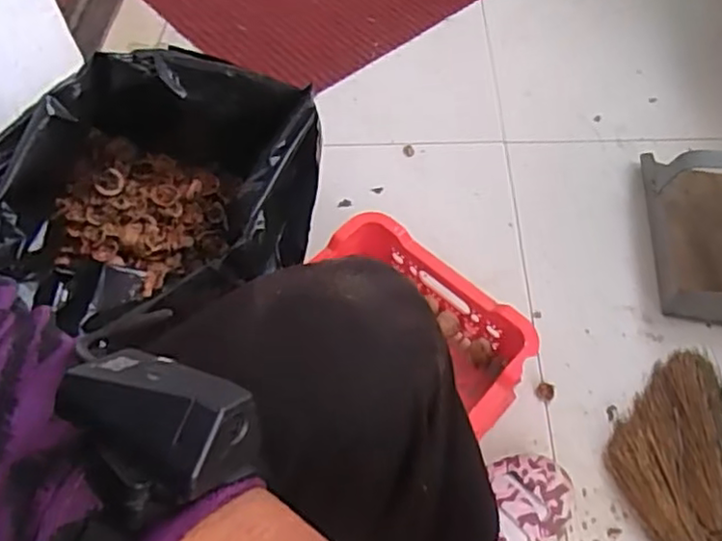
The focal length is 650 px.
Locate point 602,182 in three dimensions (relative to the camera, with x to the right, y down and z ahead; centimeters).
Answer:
(37.0, -13.6, 94.1)

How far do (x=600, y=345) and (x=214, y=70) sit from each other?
55.9 centimetres

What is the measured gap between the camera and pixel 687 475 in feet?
2.254

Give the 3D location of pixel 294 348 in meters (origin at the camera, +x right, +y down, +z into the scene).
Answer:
(-0.028, 0.033, 0.314)

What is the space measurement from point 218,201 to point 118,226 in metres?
0.108

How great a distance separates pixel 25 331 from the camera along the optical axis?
307 millimetres

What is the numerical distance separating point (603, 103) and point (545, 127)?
0.384 ft

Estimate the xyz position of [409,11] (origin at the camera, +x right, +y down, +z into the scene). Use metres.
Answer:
(0.094, -0.501, 1.181)

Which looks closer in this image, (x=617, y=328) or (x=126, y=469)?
(x=126, y=469)

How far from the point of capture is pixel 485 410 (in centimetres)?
69.1

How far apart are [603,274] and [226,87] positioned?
0.543m

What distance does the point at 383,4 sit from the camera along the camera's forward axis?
119.3cm

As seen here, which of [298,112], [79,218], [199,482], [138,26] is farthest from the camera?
[138,26]

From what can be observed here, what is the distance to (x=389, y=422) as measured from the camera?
0.321 m

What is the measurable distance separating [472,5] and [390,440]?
41.67 inches

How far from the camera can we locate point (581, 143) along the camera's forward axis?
0.980 metres

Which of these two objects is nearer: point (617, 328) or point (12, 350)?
point (12, 350)

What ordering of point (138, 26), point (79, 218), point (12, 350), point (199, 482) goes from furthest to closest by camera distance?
point (138, 26) > point (79, 218) > point (12, 350) > point (199, 482)

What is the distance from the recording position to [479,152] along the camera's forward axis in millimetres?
990

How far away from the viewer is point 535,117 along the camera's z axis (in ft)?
3.315

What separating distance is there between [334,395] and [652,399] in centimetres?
58.0

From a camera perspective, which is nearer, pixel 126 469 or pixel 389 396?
pixel 126 469

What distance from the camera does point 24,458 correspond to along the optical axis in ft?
0.891
